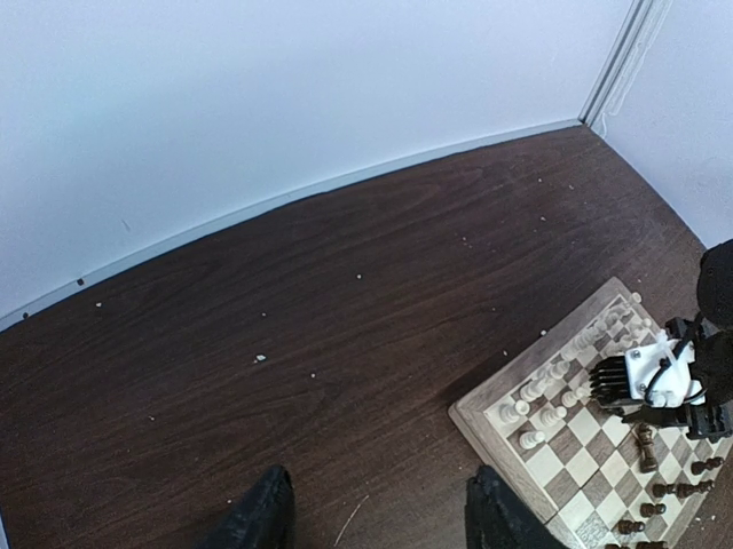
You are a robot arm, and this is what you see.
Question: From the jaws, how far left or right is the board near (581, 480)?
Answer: Seen from the wrist camera, the board is offset from the fingertips by 19.0 cm right.

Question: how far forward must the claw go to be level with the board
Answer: Only counting the approach direction, the board is forward of the fingertip plane by 13.4 cm.

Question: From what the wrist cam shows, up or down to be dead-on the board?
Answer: In image space, the end effector points at the board after moving down.

